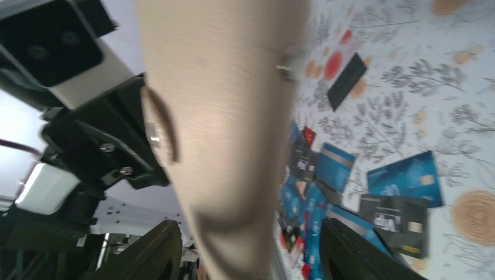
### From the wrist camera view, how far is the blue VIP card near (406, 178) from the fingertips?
About 8.9 inches.

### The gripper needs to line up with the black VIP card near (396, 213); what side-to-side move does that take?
5.7 inches to the right to line up with the black VIP card near (396, 213).

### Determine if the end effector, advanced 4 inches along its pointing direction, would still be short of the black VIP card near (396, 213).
Yes

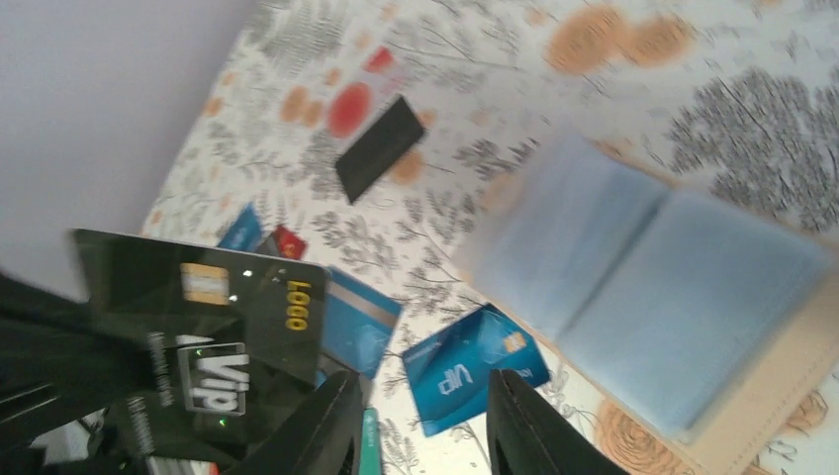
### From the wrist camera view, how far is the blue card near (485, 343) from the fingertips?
About 6.1 inches.

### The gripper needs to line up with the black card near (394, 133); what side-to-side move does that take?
1.2 inches to the left to line up with the black card near (394, 133).

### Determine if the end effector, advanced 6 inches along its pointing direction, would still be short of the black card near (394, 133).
Yes

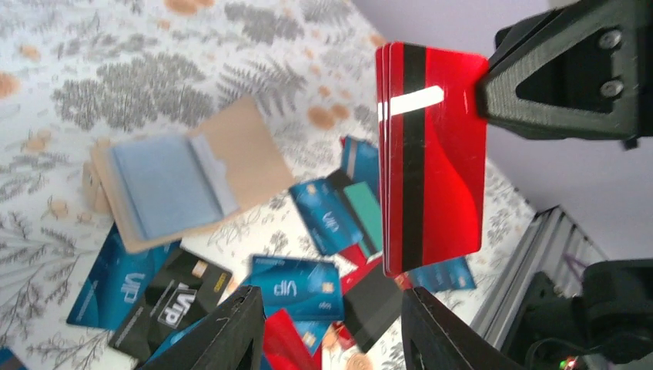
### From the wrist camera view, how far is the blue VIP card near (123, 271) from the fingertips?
About 9.0 inches.

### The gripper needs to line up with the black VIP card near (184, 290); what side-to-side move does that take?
4.7 inches to the left to line up with the black VIP card near (184, 290).

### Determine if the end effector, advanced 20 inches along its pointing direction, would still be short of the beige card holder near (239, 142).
No

